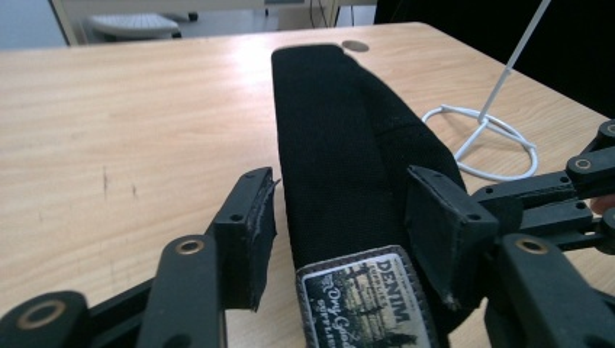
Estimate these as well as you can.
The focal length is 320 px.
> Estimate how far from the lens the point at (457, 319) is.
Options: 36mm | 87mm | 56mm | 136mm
87mm
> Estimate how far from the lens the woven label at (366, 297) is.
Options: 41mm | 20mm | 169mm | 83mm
83mm
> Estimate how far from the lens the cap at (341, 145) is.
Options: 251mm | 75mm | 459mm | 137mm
137mm
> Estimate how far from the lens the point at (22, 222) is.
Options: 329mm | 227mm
227mm
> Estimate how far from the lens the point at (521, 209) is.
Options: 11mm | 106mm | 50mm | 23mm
106mm
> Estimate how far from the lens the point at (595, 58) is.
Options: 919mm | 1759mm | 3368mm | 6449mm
919mm
